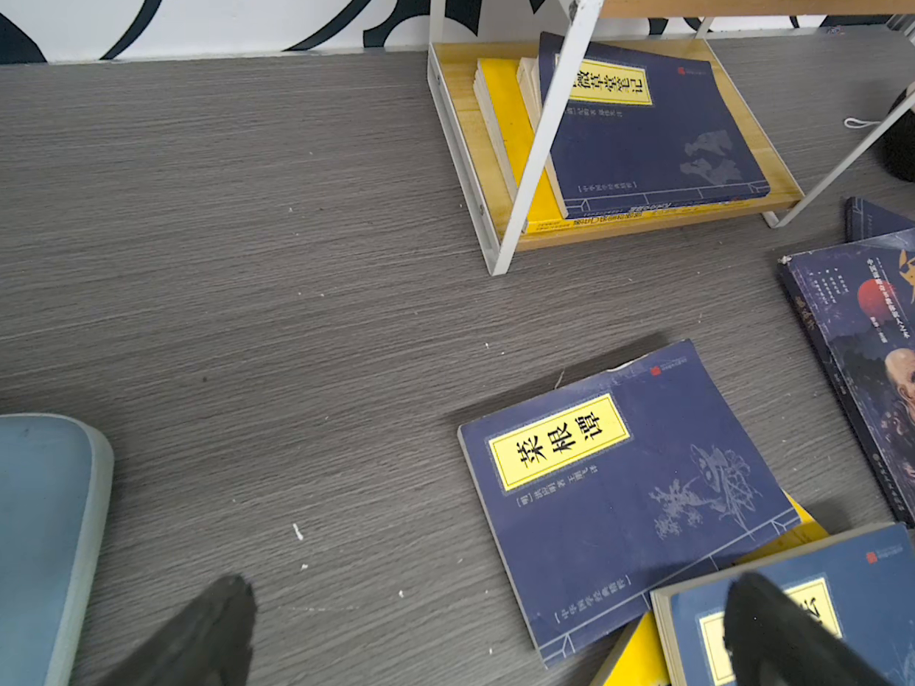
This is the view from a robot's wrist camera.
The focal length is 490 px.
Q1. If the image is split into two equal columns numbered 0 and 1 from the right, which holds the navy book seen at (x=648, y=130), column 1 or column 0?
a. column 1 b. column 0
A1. b. column 0

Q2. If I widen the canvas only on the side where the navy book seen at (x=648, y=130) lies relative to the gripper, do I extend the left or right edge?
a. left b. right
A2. b. right

